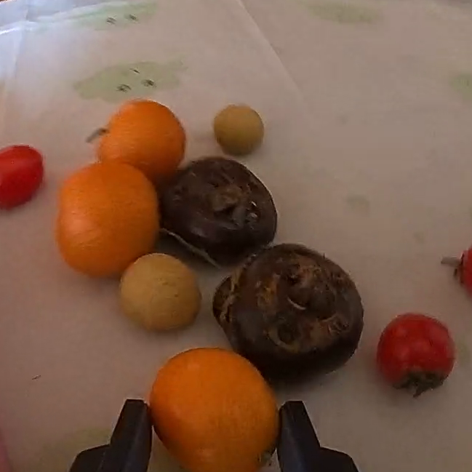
Q: Would shifting the orange at [213, 409] to the left, in the camera's view, reduce its clearance from the red tomato at [11, 173]?
[A] no
[B] yes
A: [B] yes
Q: Would the orange at [213, 409] need a longer hook than the red tomato at [11, 173] to pull it in to the camera?
[A] no
[B] yes
A: [A] no
Q: Suppose the image is cut in two down the middle and only the right piece is saved. Is the red tomato at [11, 173] in the saved piece?
[A] yes
[B] no
A: [B] no
